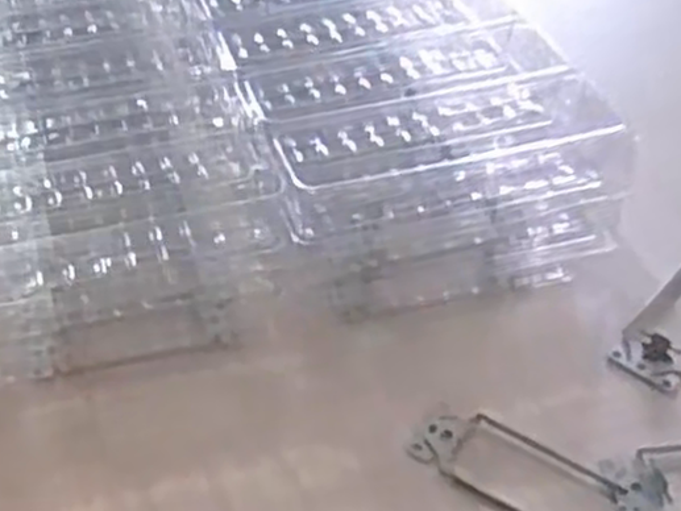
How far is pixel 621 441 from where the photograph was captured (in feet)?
1.47

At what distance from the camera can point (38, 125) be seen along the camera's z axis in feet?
1.64

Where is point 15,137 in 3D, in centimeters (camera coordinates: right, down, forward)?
(-17.9, -6.5, 49.5)

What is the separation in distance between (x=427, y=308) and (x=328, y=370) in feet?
0.21

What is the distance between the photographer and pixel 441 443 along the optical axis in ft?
1.44

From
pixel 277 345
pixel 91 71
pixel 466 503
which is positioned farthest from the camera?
pixel 91 71

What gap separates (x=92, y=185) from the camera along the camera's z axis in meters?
0.45

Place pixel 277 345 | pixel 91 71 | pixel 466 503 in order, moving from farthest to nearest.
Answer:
pixel 91 71, pixel 277 345, pixel 466 503

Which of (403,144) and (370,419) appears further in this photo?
(403,144)

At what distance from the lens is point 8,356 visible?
44.1cm

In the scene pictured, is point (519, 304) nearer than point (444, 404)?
No

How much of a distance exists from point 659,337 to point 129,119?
0.968 feet

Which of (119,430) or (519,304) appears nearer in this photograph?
(119,430)

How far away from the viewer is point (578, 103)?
0.49 metres

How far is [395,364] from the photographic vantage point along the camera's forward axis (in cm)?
47.0

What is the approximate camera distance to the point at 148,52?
21.72 inches

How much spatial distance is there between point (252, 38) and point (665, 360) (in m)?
0.28

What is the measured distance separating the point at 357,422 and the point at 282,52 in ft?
0.75

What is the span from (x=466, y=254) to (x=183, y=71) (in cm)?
19.4

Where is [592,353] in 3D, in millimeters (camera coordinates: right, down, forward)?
(123, 48, 484)

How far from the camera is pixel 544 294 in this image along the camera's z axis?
0.51 m

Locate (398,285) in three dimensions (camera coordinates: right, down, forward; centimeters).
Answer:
(2.8, 1.5, 47.8)

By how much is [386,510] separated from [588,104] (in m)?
0.22
